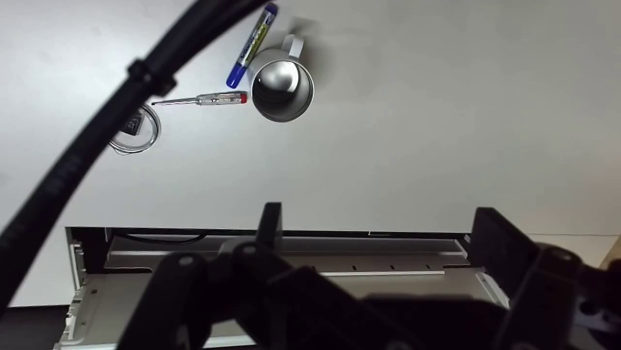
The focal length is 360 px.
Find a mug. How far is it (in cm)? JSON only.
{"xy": [281, 79], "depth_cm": 55.5}
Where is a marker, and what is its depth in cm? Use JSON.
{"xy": [266, 20], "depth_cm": 50.1}
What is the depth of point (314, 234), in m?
0.727
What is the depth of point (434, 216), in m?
0.762
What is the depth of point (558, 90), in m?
0.686
